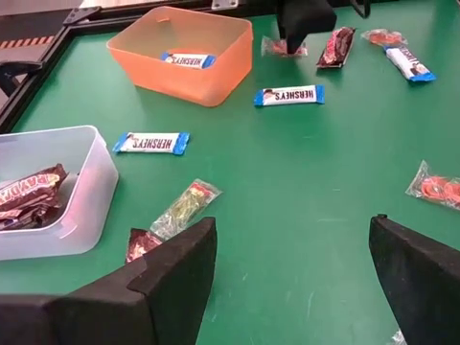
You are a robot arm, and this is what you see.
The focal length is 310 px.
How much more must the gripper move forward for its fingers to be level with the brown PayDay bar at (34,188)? 0.218m
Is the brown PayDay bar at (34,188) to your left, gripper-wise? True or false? true
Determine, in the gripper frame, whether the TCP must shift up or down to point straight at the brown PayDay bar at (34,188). down
